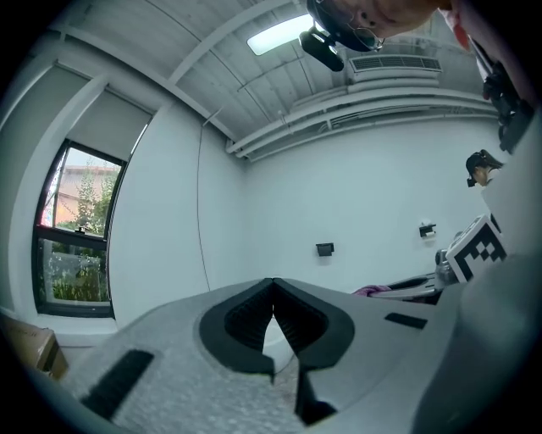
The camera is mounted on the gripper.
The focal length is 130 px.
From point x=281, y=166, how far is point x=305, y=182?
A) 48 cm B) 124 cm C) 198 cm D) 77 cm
A

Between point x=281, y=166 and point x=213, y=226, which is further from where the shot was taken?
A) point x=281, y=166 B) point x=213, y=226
A

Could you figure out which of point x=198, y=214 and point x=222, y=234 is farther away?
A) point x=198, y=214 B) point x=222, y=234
B

